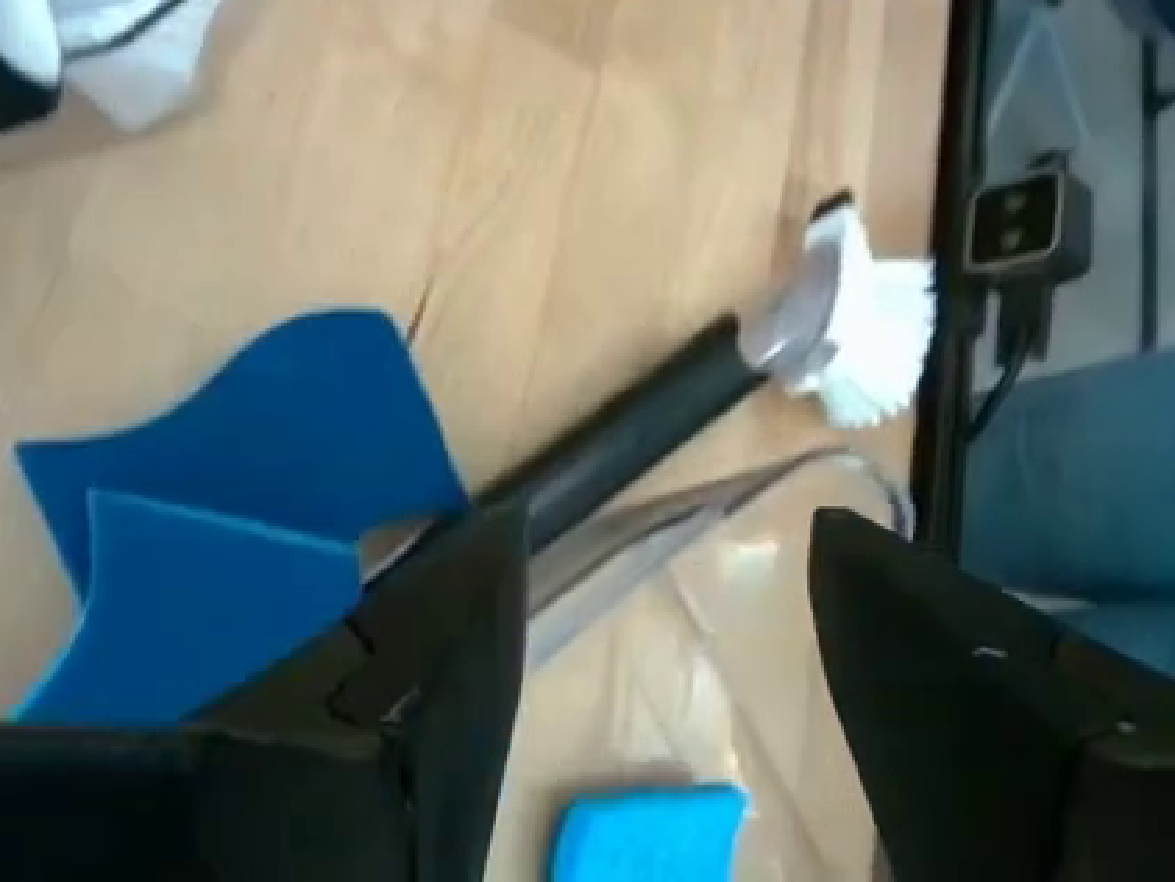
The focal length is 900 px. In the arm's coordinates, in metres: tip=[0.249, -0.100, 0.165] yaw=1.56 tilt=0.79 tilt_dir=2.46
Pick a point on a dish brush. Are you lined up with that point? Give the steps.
Dish brush: at (627, 441)
Going straight down, the gripper lands at: (307, 580)
Offset right in the image ≈ 0.102 m
Offset up in the image ≈ 0.046 m
Image right, in the arm's axes = (cos(yaw), sin(yaw)) = (cos(1.56), sin(1.56)) = (0.011, 1.000)
Image up, in the arm's axes = (-sin(yaw), cos(yaw)) = (-1.000, 0.011)
Move = offset right · image right + offset up · image up = 0.102 · (0.011, 1.000) + 0.046 · (-1.000, 0.011) = (-0.045, 0.103) m
Target = tip + move = (0.249, -0.100) + (-0.045, 0.103) = (0.204, 0.003) m
Distance to move = √((-0.045)² + 0.103²) = 0.112 m
Lined up (within 0.02 m)? 0.112 ≥ 0.02, so no
